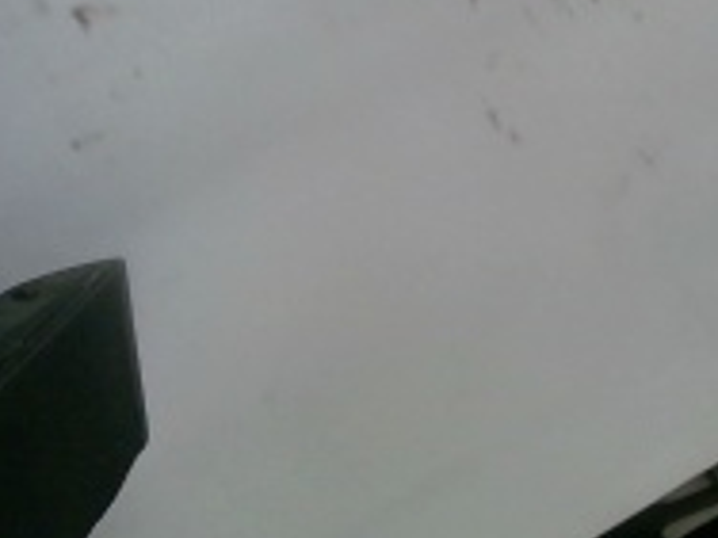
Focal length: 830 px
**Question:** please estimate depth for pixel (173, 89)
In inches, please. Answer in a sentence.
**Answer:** The distance between the camera and pixel (173, 89) comes out to 11.3 inches.

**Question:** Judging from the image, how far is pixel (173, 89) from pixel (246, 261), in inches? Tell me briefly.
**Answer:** The distance separating pixel (173, 89) and pixel (246, 261) is roughly 2.5 inches.

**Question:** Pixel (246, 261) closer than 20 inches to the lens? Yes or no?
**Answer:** Yes.

